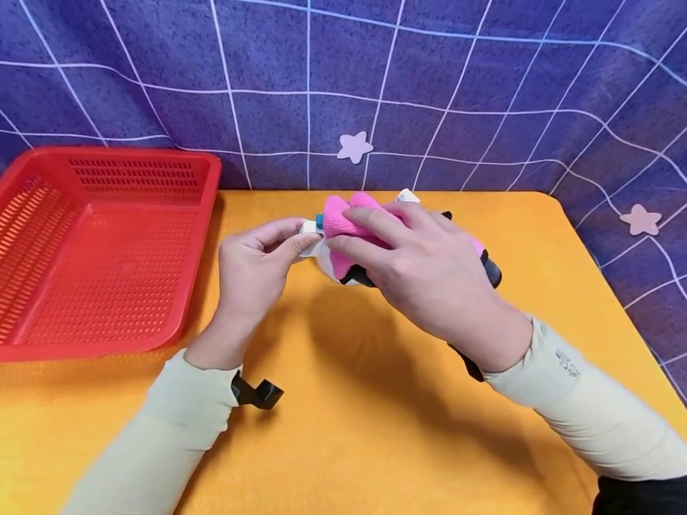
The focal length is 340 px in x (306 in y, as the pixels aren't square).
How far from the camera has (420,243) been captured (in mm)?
240

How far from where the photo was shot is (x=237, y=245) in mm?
338

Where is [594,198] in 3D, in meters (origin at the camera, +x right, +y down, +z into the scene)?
(0.481, -0.125, 0.605)

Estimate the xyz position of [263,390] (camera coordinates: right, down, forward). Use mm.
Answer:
(-80, 150, 358)

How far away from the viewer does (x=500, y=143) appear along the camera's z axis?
1.867 ft

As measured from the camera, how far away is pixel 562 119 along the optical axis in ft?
1.854

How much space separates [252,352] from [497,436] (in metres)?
0.338

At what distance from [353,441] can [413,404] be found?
9.0 cm

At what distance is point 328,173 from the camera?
0.627m

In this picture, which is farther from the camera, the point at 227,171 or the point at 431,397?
the point at 227,171

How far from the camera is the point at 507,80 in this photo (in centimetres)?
47.5

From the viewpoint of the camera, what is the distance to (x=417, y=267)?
0.769 ft

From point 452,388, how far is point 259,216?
0.436 metres

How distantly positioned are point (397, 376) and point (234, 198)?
0.446 meters

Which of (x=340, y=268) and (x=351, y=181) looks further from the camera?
(x=351, y=181)

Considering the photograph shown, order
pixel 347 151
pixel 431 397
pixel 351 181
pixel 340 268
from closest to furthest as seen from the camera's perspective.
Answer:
1. pixel 340 268
2. pixel 431 397
3. pixel 347 151
4. pixel 351 181

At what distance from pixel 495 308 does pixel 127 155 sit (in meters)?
0.589

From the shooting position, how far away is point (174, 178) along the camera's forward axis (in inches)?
23.28

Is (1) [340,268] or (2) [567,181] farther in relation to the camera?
(2) [567,181]

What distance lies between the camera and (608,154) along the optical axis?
0.545 metres

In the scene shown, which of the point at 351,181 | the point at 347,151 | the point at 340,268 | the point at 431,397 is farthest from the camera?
the point at 351,181

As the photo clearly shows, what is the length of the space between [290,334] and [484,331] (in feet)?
1.010

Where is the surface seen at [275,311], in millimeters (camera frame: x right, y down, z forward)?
(-98, 88, 509)
